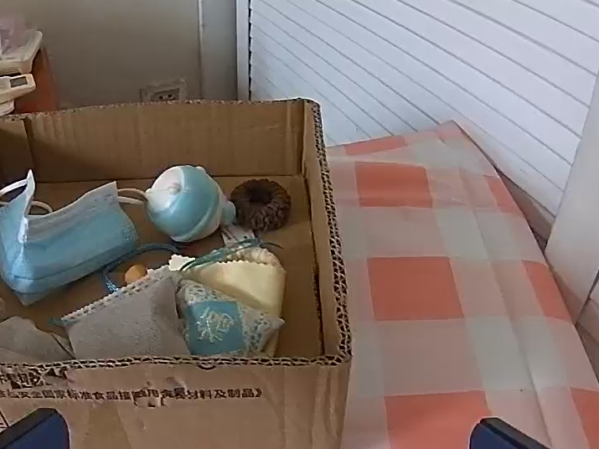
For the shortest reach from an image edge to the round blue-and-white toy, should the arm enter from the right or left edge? Left.
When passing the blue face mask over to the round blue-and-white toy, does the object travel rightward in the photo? Yes.
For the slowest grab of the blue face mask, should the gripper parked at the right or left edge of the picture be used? Right.
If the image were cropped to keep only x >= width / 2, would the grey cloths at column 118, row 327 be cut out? Yes.
